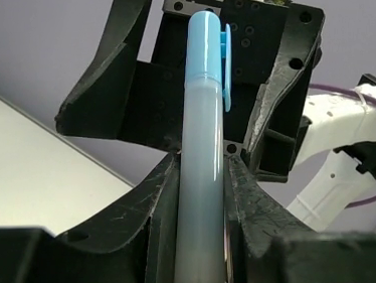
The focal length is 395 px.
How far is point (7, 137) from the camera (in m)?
0.718
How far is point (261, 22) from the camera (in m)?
0.239
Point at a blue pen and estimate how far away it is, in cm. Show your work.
Location: (201, 174)
Edge pixels: (181, 162), (222, 163)
Size in the image = √((222 - 181)² + (163 - 162)²) = 41 px
True size ≈ 1.4 cm
Distance = focal length · true size / size in the image = 395 · 1.4 / 41 = 13.5 cm
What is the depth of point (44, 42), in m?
0.853
